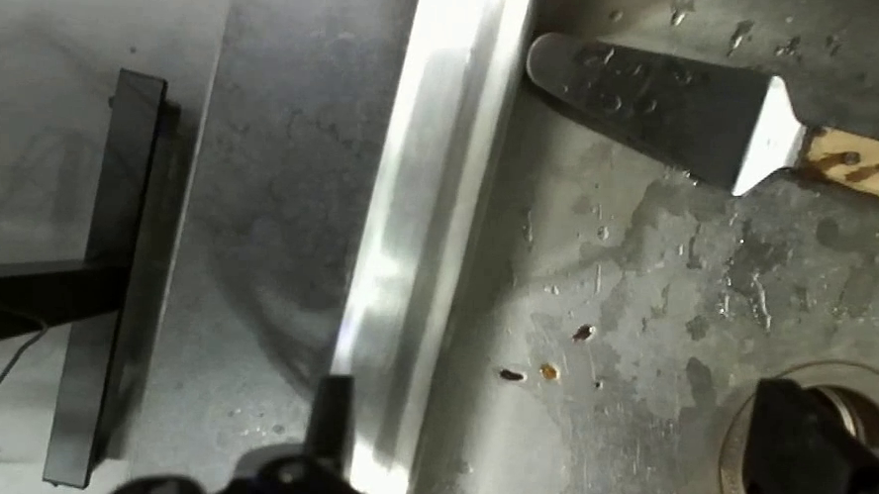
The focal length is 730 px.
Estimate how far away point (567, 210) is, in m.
0.367
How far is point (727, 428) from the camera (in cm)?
38.9
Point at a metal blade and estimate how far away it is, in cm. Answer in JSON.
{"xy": [700, 115], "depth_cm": 35.7}
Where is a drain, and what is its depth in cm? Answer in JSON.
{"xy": [871, 402], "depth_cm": 39.8}
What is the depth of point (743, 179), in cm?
36.6
